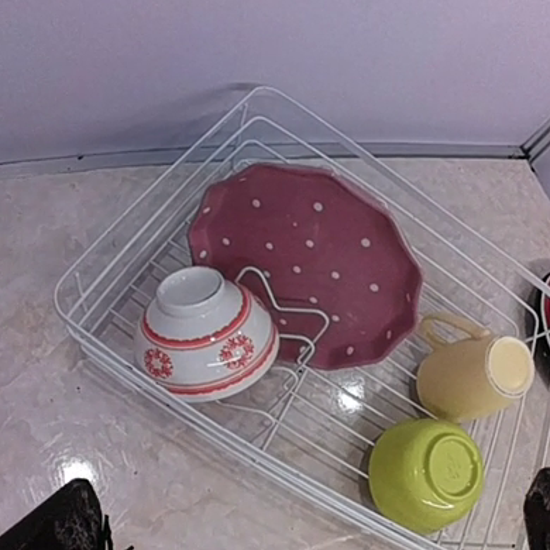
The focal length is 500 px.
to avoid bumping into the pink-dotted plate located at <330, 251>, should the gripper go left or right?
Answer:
Left
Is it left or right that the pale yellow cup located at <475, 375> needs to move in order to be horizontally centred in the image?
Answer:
Left
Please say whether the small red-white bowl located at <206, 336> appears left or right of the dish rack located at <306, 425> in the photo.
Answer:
Left
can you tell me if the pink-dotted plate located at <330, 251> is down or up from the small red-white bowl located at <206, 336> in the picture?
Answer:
Up
